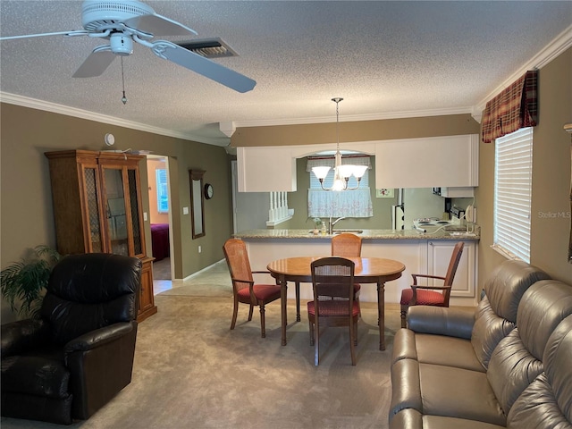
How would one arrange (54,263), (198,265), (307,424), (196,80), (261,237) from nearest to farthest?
1. (307,424)
2. (196,80)
3. (54,263)
4. (261,237)
5. (198,265)

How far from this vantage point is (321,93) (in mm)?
3691

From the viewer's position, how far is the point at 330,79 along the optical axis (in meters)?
3.21

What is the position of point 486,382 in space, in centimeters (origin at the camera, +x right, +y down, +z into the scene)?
(114, 95, 226)

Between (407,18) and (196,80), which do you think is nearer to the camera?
(407,18)

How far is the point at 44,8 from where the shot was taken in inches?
71.5

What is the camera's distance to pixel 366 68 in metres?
2.91

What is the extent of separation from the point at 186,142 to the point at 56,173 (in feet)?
8.93

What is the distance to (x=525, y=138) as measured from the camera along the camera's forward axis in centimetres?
316

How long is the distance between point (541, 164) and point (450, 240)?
2.10 meters

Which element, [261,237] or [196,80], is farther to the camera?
[261,237]

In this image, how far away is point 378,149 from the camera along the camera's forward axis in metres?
5.06

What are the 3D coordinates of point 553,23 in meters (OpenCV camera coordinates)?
(1.46, -1.04, 2.17)

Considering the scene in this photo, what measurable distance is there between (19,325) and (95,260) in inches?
26.3

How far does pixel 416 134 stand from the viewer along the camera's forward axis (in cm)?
491

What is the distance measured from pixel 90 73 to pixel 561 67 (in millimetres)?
2733

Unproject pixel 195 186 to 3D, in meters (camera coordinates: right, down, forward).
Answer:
(-1.50, -0.47, 6.60)

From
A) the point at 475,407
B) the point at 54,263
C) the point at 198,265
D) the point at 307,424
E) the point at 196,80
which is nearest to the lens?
the point at 475,407

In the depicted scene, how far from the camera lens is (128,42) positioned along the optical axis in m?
1.55

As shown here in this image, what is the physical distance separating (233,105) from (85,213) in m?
1.82

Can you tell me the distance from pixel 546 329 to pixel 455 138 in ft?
11.0

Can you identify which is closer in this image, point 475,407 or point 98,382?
point 475,407

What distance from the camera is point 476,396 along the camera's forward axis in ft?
6.86
